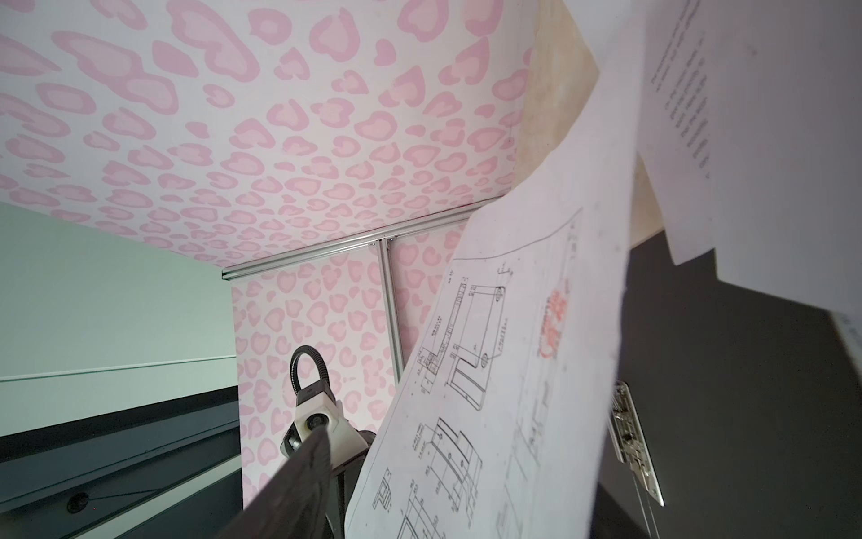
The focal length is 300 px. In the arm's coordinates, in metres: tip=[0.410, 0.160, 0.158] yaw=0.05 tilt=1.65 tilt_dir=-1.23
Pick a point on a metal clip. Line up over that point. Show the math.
Metal clip: pixel (633, 453)
Where the gripper would land: right of the picture
Offset right in the picture ≈ 0.279 m (measured parallel to the ground, though from here the point appears left of the landing spot)
Offset up in the picture ≈ -0.063 m
Picture right, in the arm's axes = (cos(yaw), sin(yaw)) = (cos(0.05), sin(0.05)) = (0.999, 0.050)
Picture up, in the arm's axes = (-sin(yaw), cos(yaw)) = (-0.050, 0.999)
Move = offset right × picture right + offset up × picture up = 0.279 × (0.999, 0.050) + (-0.063) × (-0.050, 0.999) = (0.282, -0.049) m
New position = tip + move = (0.410, 0.160) + (0.282, -0.049) = (0.692, 0.111) m
Length of the move = √(0.282² + (-0.049)²) = 0.286 m
Already lined up (within 0.02 m)? 0.286 ≥ 0.02, so no
